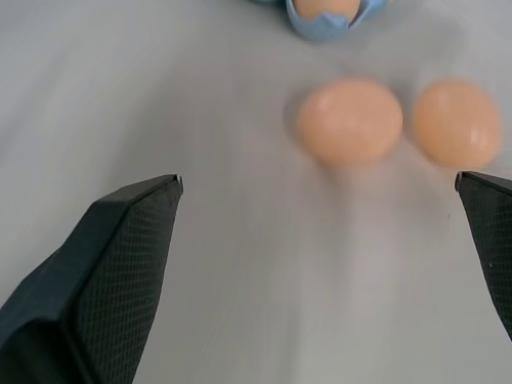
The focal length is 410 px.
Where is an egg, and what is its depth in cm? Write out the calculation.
Pixel: (351, 120)
Edges: (297, 125), (403, 118)
Size in the image = √((403 − 297)² + (125 − 118)²) = 106 px
Real size ≈ 5.4 cm
Distance = focal length × real size ÷ size in the image = 410 × 5.4 ÷ 106 = 20.9 cm
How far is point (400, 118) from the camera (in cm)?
20.9
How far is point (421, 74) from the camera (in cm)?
27.8
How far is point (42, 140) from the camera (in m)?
0.171
